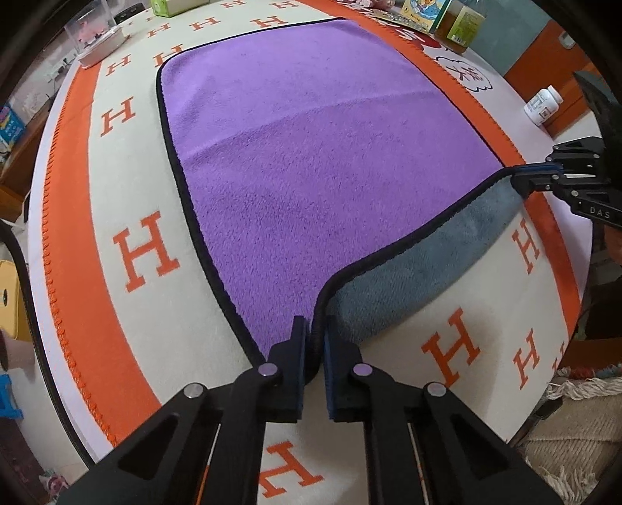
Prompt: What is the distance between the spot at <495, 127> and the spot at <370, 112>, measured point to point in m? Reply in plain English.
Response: The spot at <495, 127> and the spot at <370, 112> sit about 0.203 meters from each other.

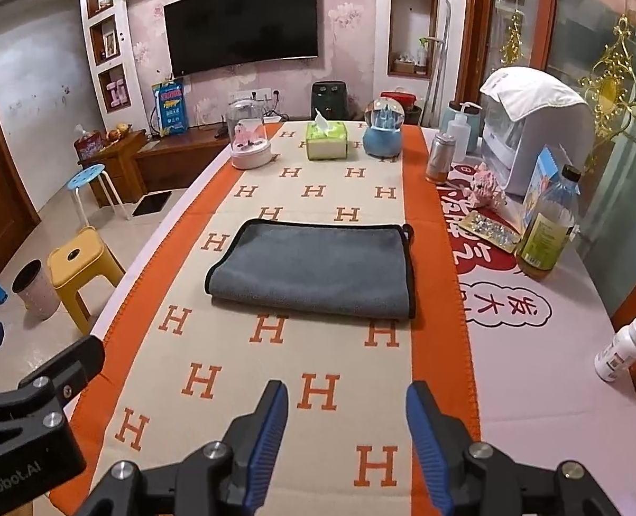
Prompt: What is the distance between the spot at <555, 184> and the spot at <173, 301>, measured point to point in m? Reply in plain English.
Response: The spot at <555, 184> and the spot at <173, 301> sit about 0.619 meters from each other.

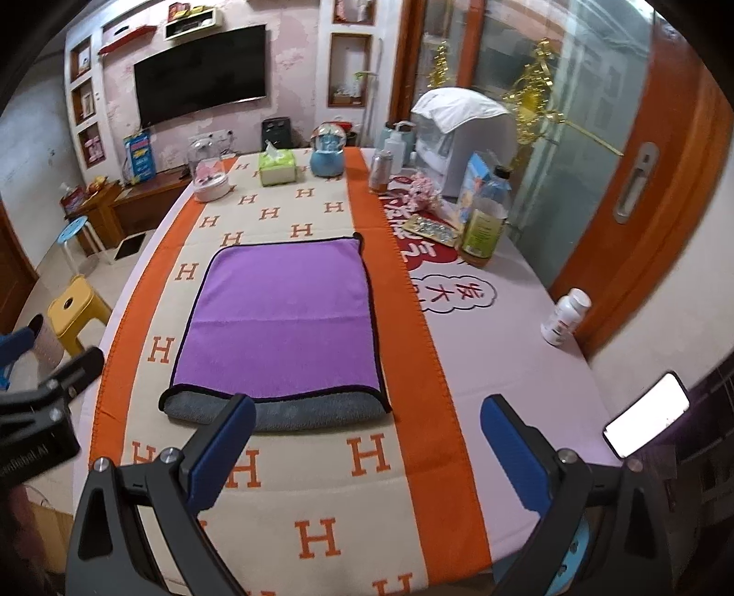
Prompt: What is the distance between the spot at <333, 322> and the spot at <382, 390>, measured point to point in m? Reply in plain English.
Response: The spot at <333, 322> and the spot at <382, 390> sit about 0.123 meters from each other.

